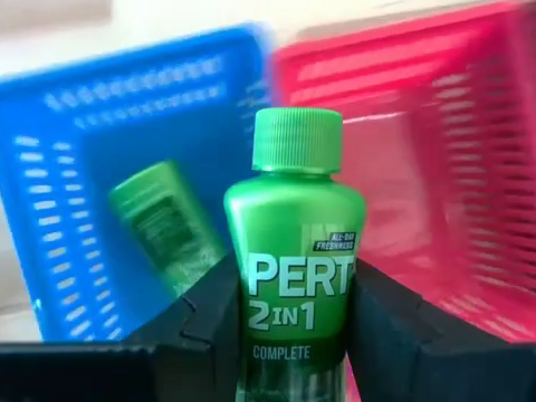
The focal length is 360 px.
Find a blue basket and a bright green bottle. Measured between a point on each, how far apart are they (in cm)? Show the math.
Blue basket: pixel (86, 121), depth ≈ 19.5 cm
Bright green bottle: pixel (294, 212), depth ≈ 7.6 cm
Offset across the image ≈ 11.0 cm
Depth offset = 19.5 - 7.6 = 11.9 cm
Straight-line distance = sqrt(offset across the image^2 + depth offset^2) = sqrt(11.0^2 + 11.9^2) = 16.2 cm
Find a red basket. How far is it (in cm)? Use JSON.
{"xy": [438, 83], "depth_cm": 21.8}
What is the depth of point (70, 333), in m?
0.16
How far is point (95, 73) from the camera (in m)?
0.15
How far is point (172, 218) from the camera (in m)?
0.20
